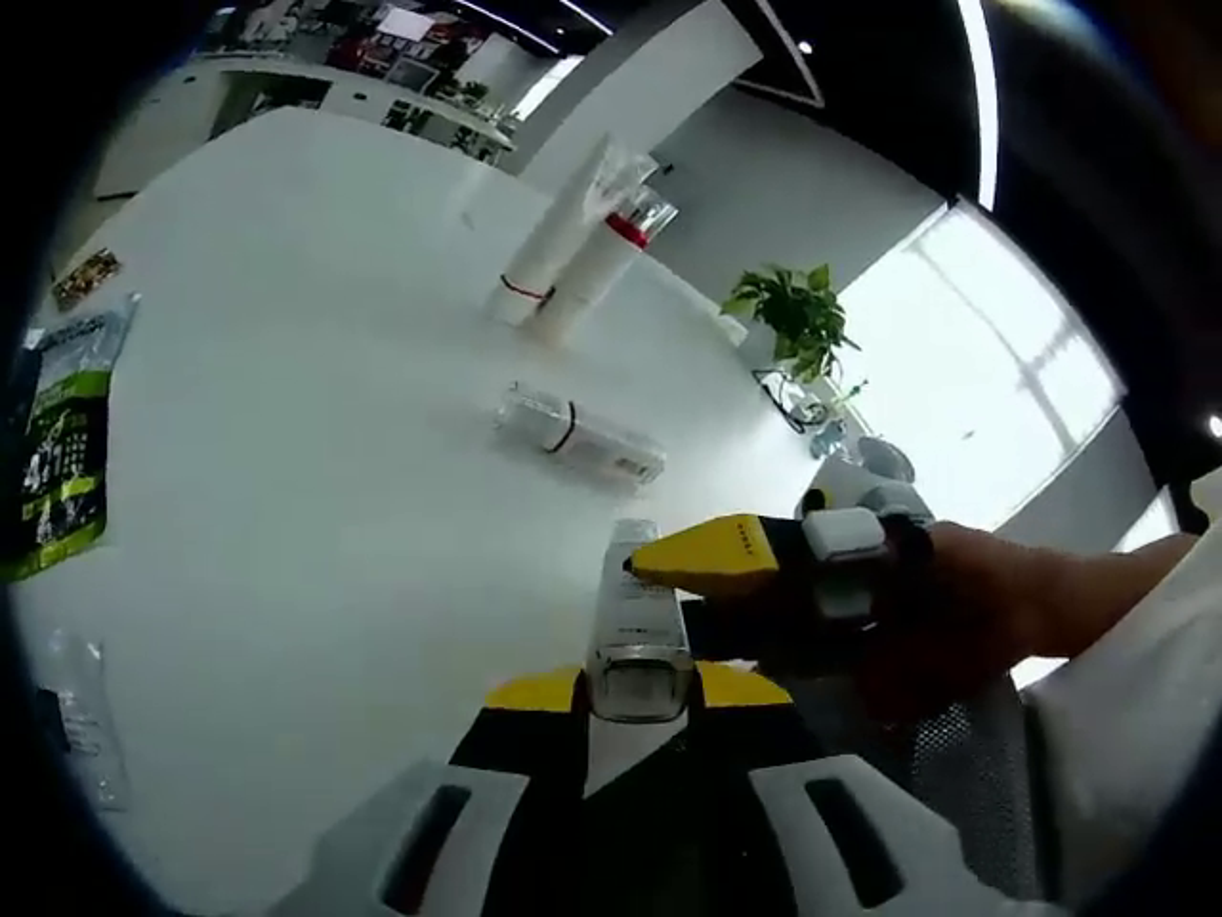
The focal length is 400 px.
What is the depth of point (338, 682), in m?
0.10
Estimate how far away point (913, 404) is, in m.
1.97
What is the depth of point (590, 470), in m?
0.27
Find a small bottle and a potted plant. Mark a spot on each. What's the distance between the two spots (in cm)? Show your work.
Small bottle: at (545, 421), depth: about 23.7 cm
Potted plant: at (795, 304), depth: about 95.1 cm
Gap across the image: about 66.4 cm
Depth gap = 95.1 - 23.7 = 71.4 cm
Total distance = sqrt(gap across the image^2 + depth gap^2) = sqrt(66.4^2 + 71.4^2) = 97.5 cm
